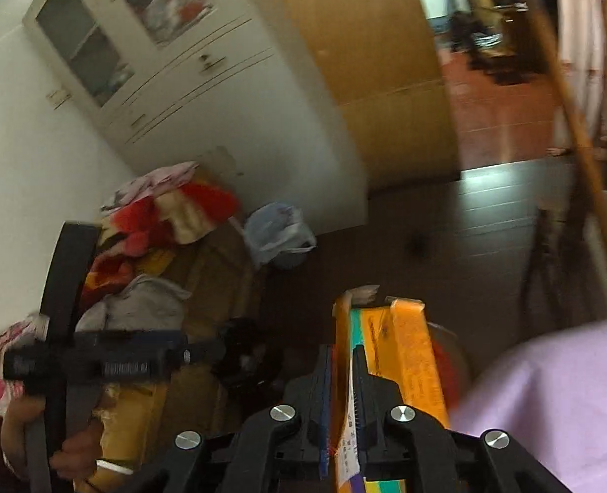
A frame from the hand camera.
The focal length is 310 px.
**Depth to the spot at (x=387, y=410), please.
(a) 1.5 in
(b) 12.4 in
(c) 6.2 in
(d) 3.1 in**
(d)

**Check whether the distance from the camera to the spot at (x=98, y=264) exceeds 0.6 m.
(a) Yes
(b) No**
(a)

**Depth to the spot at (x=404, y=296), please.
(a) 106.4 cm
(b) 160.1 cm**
(a)

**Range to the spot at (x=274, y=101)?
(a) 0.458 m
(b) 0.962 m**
(b)

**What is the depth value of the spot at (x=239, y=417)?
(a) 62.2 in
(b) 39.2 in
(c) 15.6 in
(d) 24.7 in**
(b)

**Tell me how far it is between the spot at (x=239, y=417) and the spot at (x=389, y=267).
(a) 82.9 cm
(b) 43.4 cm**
(a)

